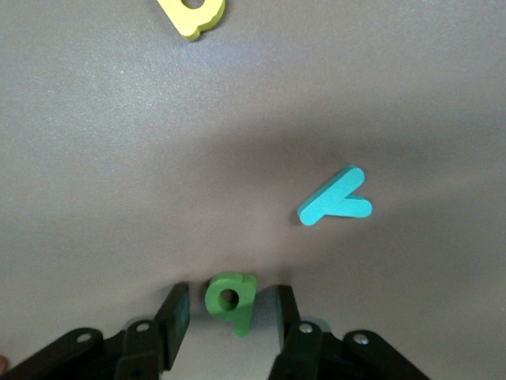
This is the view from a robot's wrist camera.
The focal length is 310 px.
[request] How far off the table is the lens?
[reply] 14.0 centimetres
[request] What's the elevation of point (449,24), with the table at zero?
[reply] 0.0 centimetres
